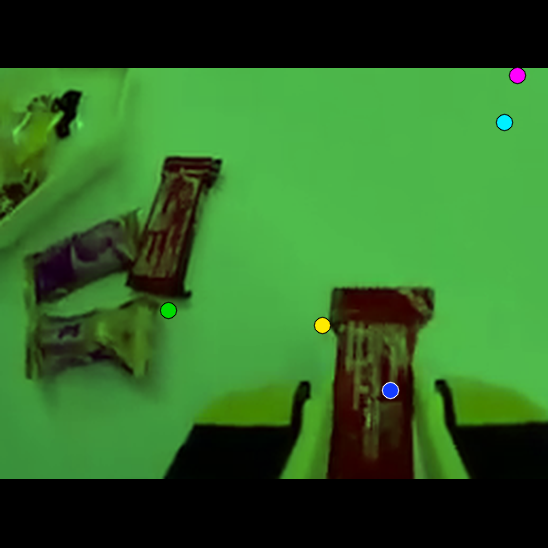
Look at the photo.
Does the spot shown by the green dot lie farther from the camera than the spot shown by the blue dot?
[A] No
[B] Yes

B

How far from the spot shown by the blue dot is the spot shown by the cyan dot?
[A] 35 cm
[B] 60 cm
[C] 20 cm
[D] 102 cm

C

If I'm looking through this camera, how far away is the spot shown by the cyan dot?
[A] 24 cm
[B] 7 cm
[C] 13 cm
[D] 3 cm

A

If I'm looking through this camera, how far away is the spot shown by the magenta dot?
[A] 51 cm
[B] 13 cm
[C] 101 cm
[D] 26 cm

D

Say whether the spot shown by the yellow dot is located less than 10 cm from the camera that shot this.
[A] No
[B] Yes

A

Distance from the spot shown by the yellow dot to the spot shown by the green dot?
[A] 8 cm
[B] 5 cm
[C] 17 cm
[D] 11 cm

A

